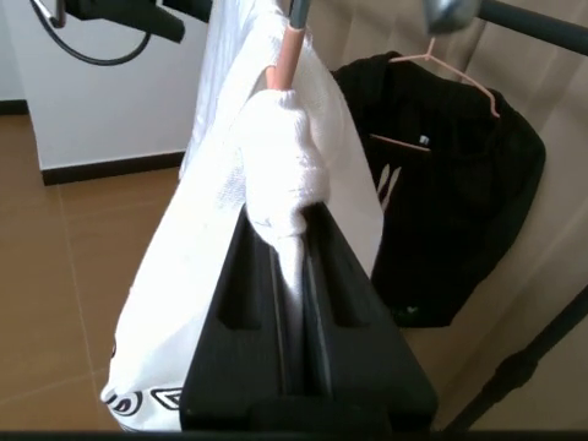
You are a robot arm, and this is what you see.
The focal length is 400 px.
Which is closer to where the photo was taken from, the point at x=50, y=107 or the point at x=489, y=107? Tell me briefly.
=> It looks like the point at x=489, y=107 is nearer.
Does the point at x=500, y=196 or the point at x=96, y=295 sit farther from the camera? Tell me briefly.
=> The point at x=96, y=295 is more distant.
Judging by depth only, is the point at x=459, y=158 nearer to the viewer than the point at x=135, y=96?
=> Yes.
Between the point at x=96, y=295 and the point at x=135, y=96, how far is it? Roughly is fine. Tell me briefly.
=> They're about 93 cm apart.
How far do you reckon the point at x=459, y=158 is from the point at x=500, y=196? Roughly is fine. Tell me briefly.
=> About 9 cm, straight-line.
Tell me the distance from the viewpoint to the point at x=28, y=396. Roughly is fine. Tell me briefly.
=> The depth is 106 cm.
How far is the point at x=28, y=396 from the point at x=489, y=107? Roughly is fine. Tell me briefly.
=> Around 134 cm.
